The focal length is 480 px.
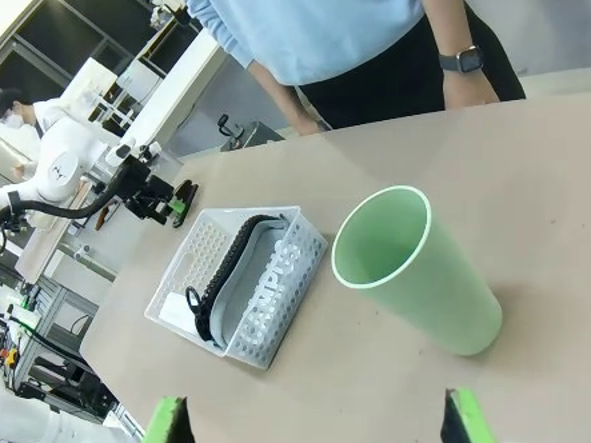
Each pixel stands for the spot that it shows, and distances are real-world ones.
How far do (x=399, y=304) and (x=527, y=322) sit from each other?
140mm

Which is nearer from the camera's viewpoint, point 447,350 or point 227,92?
point 447,350

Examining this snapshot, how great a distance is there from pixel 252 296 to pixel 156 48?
18.594 feet

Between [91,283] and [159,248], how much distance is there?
2.92 m

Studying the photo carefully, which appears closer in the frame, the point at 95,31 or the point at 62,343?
the point at 62,343

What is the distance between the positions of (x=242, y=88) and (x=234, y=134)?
1.89 m

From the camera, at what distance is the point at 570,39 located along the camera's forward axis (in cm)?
169.7

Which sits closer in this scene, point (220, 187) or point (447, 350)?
point (447, 350)

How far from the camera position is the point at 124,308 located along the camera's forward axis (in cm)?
103.3

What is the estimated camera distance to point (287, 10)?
2.239ft

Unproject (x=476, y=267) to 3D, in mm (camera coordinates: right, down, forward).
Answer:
(180, 44, 455)

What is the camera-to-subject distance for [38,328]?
2114mm

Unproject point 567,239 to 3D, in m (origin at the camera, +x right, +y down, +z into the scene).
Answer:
(0.250, 0.013, 0.397)

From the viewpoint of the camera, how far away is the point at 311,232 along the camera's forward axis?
2.035 ft

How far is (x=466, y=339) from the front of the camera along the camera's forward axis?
382 mm

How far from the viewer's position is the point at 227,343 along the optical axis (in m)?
0.56

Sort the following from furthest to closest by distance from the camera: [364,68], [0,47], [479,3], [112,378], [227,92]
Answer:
[0,47]
[227,92]
[479,3]
[112,378]
[364,68]

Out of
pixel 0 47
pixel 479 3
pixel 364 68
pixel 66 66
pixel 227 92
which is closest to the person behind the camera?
pixel 364 68

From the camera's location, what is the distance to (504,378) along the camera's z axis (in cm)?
37.0

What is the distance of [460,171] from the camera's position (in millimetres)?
543

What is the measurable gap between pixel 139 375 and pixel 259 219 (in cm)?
41.9

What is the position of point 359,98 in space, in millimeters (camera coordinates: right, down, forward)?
(110, -213, 813)

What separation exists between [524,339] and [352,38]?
502 mm
